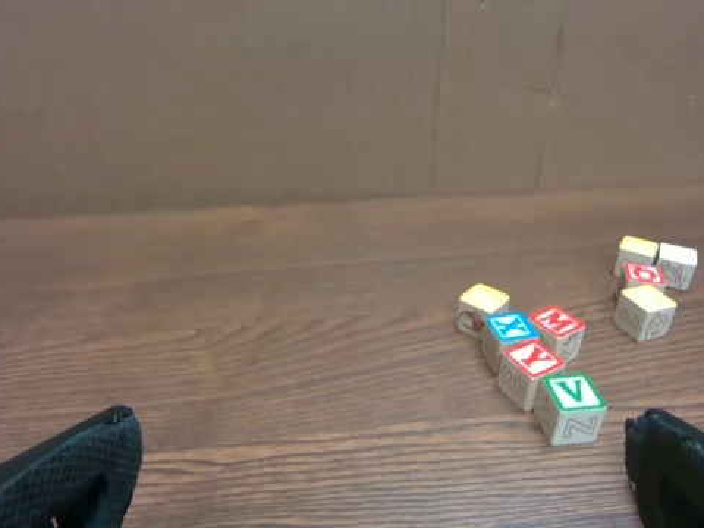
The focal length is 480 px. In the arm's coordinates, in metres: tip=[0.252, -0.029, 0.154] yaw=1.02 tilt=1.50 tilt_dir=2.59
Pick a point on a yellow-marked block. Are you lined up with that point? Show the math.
Yellow-marked block: at (647, 307)
Where the gripper would land if lowered vertically: below the picture
Offset right in the picture: about 0.205 m
Offset up in the picture: about 0.232 m
Picture right, in the arm's axes = (cos(yaw), sin(yaw)) = (cos(1.02), sin(1.02)) = (0.523, 0.852)
Picture up, in the arm's axes = (-sin(yaw), cos(yaw)) = (-0.852, 0.523)
Move = offset right * picture right + offset up * picture up = 0.205 * (0.523, 0.852) + 0.232 * (-0.852, 0.523) = (-0.090, 0.296) m
New position = tip + move = (0.252, -0.029) + (-0.090, 0.296) = (0.162, 0.267) m
Length of the move = sqrt((-0.090)^2 + 0.296^2) = 0.309 m
Lined up (within 0.02 m)? 0.309 >= 0.02, so no
